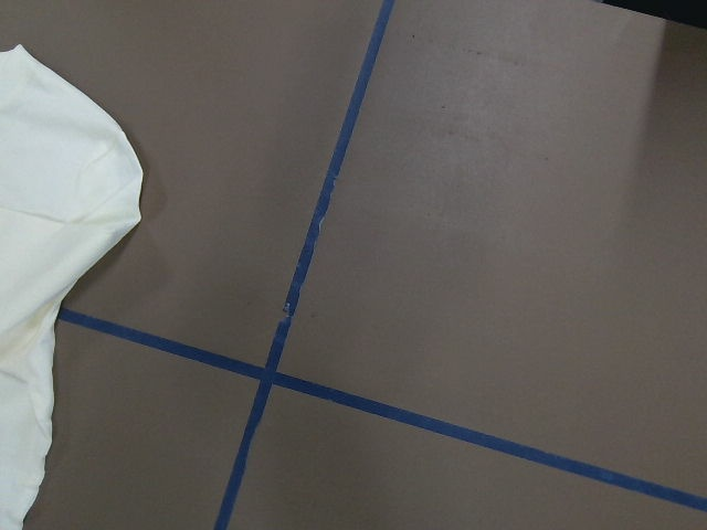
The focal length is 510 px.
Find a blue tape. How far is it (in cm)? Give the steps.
Pixel: (219, 361)
Edges: (59, 312), (260, 374)
Size in the image = sqrt((260 - 59)^2 + (374 - 312)^2) = 210 px
Real size: about 17.9 cm
Depth = focal length * real size / size in the image = 510 * 17.9 / 210 = 43.5 cm
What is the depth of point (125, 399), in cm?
41.7
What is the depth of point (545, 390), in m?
0.413
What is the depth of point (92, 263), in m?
0.420
